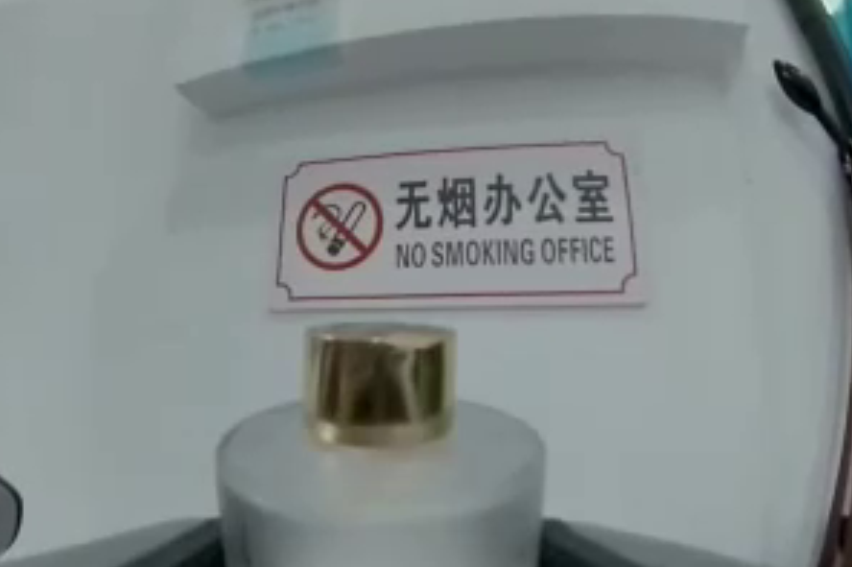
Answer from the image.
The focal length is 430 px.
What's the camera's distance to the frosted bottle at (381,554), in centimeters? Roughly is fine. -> 5 centimeters
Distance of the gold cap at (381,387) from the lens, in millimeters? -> 70 millimeters
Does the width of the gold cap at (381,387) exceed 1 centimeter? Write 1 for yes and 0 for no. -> 1
